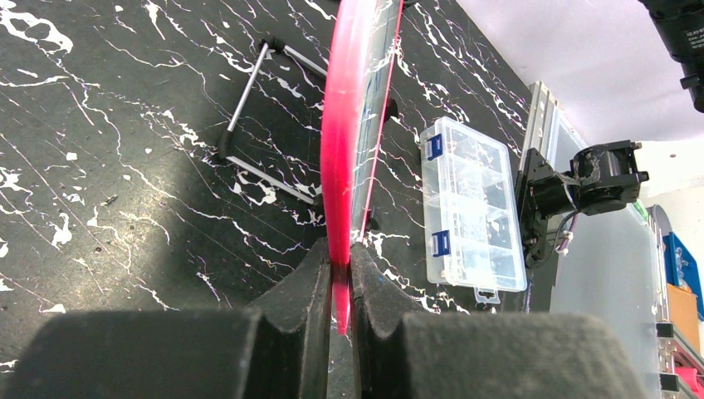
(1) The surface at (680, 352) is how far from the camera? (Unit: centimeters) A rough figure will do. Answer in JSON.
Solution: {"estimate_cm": 76}
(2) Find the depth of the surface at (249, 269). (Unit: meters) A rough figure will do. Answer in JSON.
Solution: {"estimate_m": 0.30}
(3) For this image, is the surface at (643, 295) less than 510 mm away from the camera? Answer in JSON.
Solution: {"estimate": false}
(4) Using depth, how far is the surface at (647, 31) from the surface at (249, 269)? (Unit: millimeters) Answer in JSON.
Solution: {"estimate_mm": 739}
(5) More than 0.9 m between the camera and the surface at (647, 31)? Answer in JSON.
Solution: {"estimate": false}
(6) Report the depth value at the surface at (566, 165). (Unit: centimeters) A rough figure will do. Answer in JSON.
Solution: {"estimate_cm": 71}
